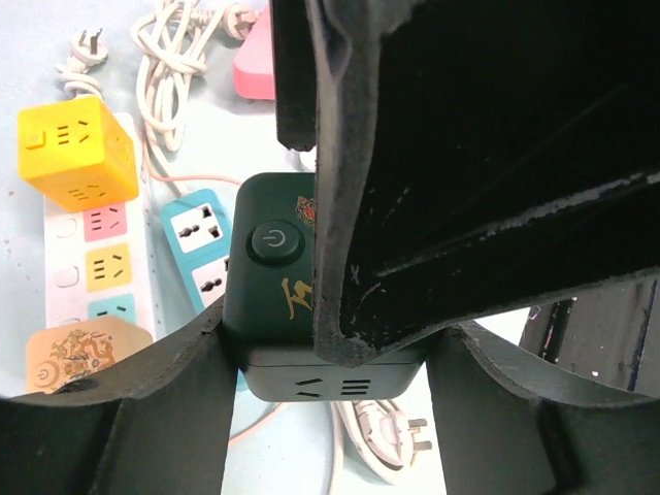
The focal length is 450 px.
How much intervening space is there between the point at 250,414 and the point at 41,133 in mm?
326

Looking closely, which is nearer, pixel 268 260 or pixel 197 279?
pixel 268 260

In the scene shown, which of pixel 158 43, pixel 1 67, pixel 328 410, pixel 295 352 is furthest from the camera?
pixel 1 67

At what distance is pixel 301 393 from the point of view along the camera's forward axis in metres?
0.130

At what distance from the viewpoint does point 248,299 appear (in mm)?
111

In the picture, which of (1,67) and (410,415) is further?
(1,67)

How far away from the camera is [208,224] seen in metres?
0.356

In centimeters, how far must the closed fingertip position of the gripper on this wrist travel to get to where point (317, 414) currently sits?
21.1

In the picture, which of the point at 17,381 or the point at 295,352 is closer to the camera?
the point at 295,352

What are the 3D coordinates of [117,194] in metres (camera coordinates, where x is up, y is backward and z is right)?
(0.041, -0.350, -0.166)

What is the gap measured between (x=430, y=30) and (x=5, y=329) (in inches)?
16.65

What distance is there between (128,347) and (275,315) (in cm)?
20.0

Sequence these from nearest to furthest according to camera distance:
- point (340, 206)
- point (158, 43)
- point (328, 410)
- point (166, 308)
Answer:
point (340, 206) → point (328, 410) → point (166, 308) → point (158, 43)

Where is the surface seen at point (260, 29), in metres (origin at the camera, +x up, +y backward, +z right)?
(0.201, -0.409, -0.064)

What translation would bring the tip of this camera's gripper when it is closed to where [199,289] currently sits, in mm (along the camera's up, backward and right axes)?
(-12, -188, -101)

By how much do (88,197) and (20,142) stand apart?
5.6 cm

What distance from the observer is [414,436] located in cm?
8.1

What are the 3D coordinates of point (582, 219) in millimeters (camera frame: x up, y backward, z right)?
(4, -63, 37)

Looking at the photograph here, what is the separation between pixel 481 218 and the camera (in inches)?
2.53

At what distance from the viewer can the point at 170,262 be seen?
37.4cm

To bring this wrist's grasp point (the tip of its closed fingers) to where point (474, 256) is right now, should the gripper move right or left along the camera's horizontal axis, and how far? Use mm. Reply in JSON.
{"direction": "right", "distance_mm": 20}

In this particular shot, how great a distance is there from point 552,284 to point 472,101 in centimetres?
3.6

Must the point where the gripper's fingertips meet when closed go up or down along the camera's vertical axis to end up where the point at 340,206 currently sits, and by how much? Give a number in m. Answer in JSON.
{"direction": "up", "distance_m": 0.025}

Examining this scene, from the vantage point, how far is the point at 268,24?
41.4cm

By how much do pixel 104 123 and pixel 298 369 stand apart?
0.288 m

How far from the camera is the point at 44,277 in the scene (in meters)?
0.374

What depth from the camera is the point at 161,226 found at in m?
0.385
